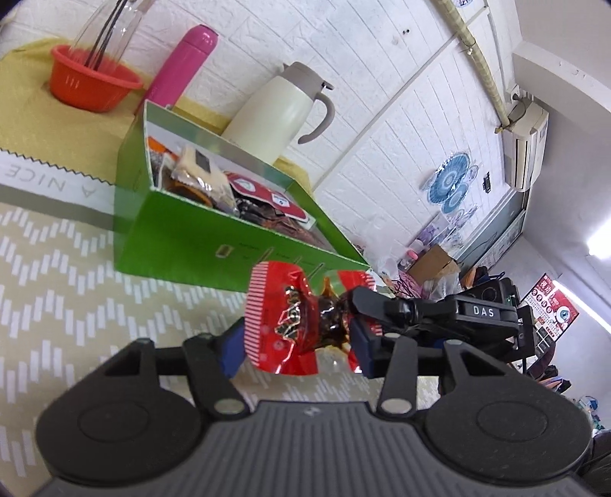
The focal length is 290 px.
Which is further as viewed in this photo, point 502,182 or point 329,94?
point 502,182

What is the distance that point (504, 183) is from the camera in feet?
5.831

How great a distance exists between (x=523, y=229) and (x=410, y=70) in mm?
3557

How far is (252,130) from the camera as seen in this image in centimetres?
51.1

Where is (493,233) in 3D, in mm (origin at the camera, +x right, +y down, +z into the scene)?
(1803, -208, 2475)

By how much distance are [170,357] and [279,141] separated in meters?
0.532

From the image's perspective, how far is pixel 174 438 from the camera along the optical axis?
0.045 m

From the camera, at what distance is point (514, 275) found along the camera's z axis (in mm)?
3177

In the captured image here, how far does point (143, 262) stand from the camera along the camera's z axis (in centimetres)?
16.8

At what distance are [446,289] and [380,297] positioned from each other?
4.368 ft

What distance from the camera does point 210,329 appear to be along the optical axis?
0.189 meters

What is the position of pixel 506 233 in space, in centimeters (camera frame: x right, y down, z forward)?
(222.0, -23.9, 277.3)

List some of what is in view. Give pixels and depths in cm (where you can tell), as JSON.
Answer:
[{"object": "tabletop", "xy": [57, 275]}, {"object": "green box", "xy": [191, 245], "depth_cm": 18.2}]

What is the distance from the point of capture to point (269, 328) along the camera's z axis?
0.133 metres

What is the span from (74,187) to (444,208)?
5.274 ft

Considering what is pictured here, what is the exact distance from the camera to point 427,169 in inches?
43.98

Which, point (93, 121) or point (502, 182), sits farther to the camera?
point (502, 182)

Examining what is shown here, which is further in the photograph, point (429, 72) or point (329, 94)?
point (429, 72)
